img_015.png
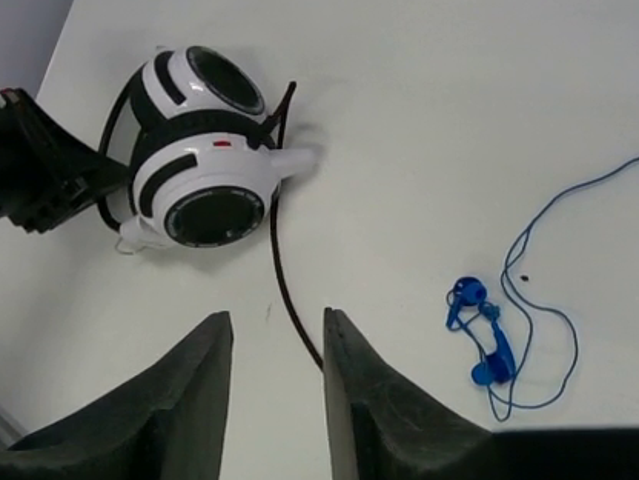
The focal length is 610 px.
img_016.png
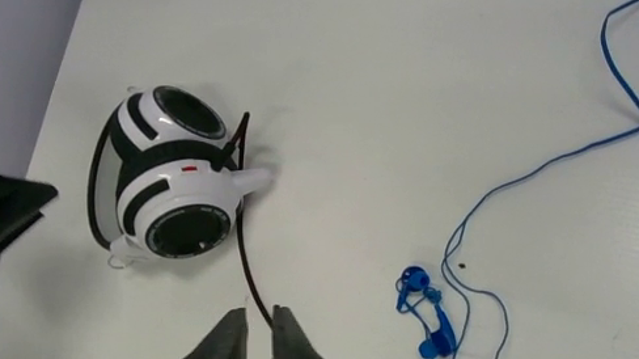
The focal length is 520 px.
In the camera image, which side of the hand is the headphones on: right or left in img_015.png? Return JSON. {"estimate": "left"}
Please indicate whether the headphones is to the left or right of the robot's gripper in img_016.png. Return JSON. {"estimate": "left"}
